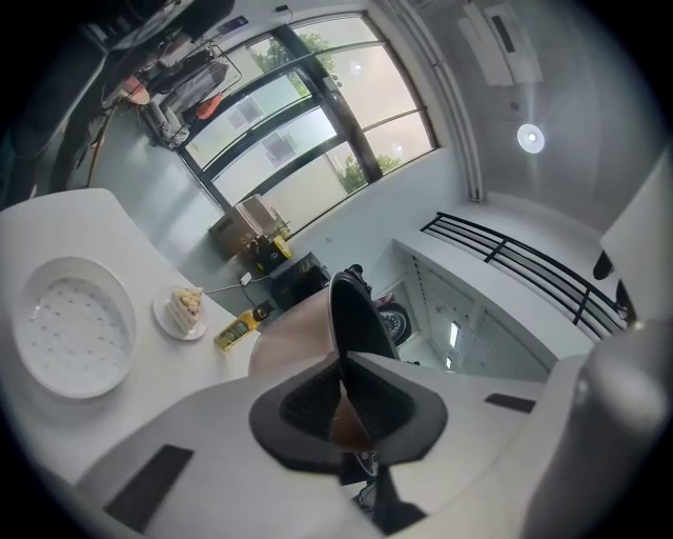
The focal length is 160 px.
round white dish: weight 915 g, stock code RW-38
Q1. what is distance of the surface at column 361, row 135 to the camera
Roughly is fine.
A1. Around 7 ft

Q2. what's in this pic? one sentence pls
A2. A fisheye gripper view of a white table with a round white dish and some food items on it, with a pinkish-brown container by the black gripper jaws and a room with big windows behind.

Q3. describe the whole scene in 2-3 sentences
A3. The view is a tilted wide-angle shot from a gripper, with its black jaws at the bottom centre near a pinkish-brown container. A white table on the left holds a round white dish and some food items. Behind it is a bright room with large dark-framed windows, a clothes rack and a black railing.

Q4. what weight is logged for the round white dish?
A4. 915 g

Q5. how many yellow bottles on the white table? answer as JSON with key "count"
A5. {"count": 1}

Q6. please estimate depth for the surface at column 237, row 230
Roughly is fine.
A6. Around 6 ft

